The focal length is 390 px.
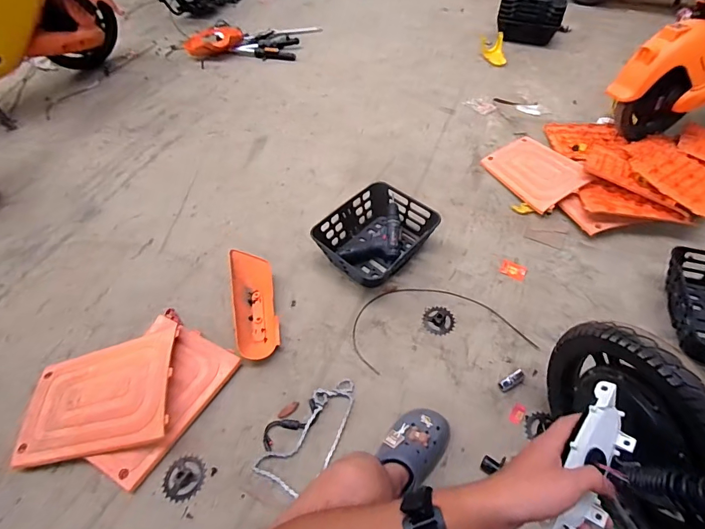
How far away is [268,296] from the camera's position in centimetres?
112.3

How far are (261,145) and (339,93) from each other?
501mm

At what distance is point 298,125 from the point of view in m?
1.662

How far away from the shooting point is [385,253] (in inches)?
46.27

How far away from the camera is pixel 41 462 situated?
89.5 centimetres

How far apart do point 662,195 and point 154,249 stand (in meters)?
1.610

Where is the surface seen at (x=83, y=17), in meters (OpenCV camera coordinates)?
(-1.159, -1.074, 1.741)

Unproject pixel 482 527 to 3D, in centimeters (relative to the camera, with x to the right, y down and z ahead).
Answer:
(11.5, 23.0, 34.8)

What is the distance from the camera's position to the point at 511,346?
101.8cm

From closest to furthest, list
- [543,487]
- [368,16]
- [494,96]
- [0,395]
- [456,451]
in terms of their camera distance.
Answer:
1. [543,487]
2. [456,451]
3. [0,395]
4. [494,96]
5. [368,16]

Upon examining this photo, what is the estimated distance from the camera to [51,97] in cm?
182.2

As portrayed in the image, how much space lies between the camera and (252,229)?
131.6cm

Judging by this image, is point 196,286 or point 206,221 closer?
point 196,286

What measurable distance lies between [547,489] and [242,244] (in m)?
1.093

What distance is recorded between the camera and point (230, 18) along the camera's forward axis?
2.302 metres

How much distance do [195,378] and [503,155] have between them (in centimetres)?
123.9

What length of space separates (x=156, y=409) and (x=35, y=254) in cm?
74.4

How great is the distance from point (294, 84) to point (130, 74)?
81.8 cm

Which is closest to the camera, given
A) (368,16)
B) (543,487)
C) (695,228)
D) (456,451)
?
(543,487)

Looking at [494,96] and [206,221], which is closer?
[206,221]

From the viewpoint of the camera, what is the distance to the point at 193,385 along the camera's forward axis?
0.964m

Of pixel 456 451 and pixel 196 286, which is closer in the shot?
pixel 456 451

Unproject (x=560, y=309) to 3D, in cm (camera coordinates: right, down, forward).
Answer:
(58.5, 12.3, 108.2)
